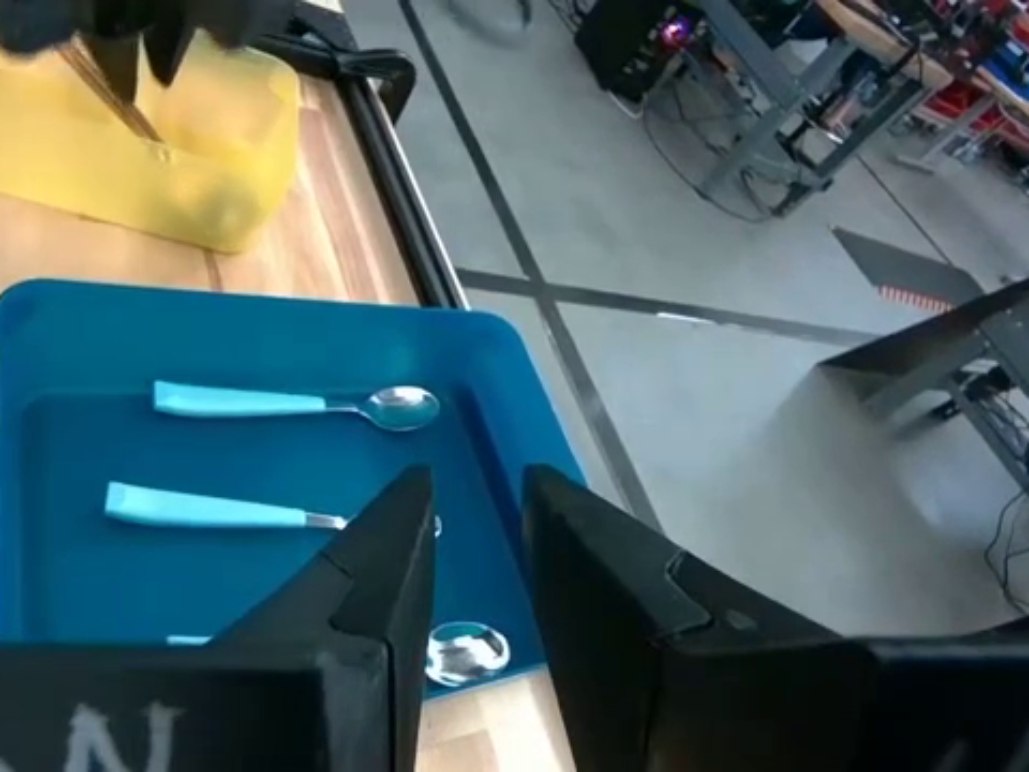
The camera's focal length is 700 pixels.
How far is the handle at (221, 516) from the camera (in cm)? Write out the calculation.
True size ≈ 8.0 cm
Endpoints: (106, 500), (290, 527)
Size in the image = √((290 − 106)² + (527 − 500)²) = 186 px
Depth = focal length × true size ÷ size in the image = 700 × 8.0 ÷ 186 = 30.1 cm
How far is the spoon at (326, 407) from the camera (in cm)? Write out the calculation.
True size ≈ 15.1 cm
Endpoints: (155, 404), (437, 409)
Size in the image = √((437 − 155)² + (409 − 404)²) = 282 px
Depth = focal length × true size ÷ size in the image = 700 × 15.1 ÷ 282 = 37.5 cm
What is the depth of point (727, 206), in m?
3.12
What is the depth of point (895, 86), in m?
2.90
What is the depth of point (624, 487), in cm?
173.0
